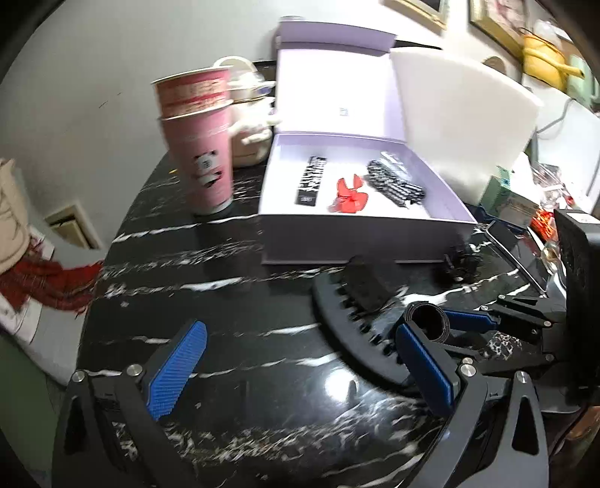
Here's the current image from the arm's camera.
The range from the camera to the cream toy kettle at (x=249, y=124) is twenty-nine centimetres.
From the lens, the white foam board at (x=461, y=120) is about twenty-six centimetres away.
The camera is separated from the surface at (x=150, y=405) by five centimetres.
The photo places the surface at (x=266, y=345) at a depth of seventeen centimetres.
